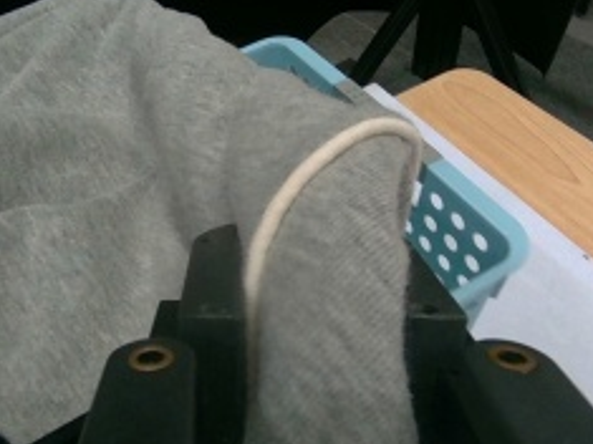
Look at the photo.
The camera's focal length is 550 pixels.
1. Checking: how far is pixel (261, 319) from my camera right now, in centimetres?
8.6cm.
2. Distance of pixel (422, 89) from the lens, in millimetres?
472mm.
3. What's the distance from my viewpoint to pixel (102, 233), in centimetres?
15.9cm.
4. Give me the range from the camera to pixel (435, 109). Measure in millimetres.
455mm.
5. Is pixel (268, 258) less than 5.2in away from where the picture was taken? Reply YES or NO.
YES.
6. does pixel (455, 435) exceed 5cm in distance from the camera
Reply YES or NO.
YES.
